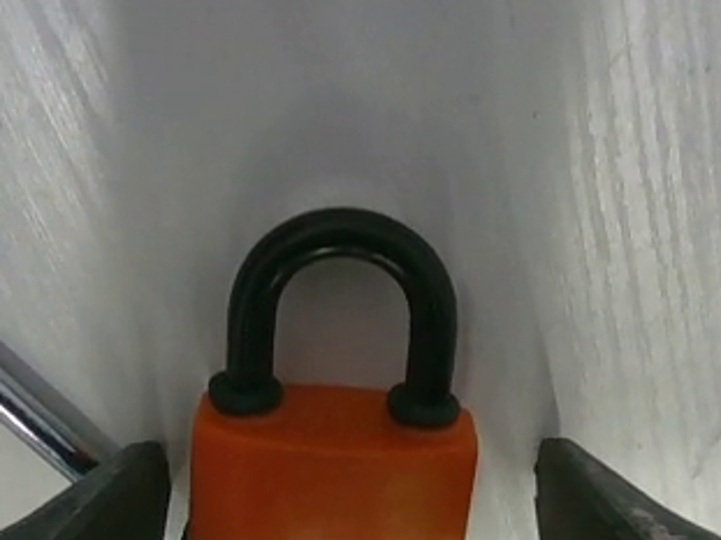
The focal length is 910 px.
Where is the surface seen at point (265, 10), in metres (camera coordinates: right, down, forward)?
(-0.012, -0.032, 0.115)

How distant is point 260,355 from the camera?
12.5cm

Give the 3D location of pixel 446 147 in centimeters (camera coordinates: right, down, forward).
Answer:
(1.1, -1.6, 12.2)

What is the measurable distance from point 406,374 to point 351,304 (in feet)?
0.044

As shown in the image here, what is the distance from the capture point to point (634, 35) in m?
0.116

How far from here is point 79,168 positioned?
124 millimetres

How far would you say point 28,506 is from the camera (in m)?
0.150

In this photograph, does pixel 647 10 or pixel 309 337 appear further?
pixel 309 337

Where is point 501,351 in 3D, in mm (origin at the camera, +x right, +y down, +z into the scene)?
(21, 12, 136)

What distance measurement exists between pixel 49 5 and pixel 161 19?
1.4 centimetres

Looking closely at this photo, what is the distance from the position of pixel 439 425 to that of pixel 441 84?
0.151 feet

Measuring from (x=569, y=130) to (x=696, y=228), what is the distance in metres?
0.024

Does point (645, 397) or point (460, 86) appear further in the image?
point (645, 397)

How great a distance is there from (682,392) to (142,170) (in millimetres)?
87

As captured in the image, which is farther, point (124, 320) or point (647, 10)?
point (124, 320)

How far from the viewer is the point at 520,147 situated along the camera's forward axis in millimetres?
122

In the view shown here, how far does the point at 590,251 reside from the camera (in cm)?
12.9

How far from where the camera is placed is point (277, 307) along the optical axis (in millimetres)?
125

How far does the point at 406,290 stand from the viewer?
12.3 centimetres

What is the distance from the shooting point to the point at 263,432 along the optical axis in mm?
121

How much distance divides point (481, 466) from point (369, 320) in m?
0.033
